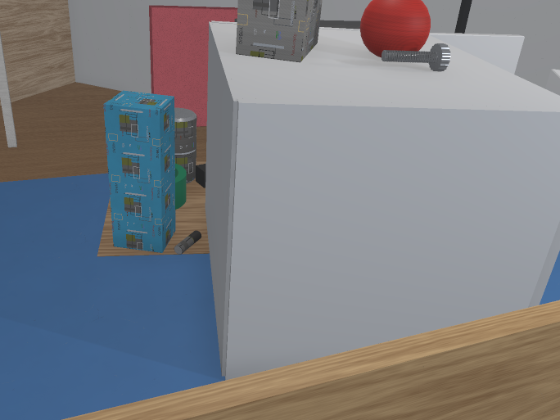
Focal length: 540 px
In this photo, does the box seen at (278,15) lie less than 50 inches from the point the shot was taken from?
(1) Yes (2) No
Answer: 1
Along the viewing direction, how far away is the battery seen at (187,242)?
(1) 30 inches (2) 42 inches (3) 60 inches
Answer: 1
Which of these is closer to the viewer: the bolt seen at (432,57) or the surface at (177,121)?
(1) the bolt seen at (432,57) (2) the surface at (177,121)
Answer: 1
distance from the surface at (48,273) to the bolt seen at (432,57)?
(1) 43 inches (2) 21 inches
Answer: 2
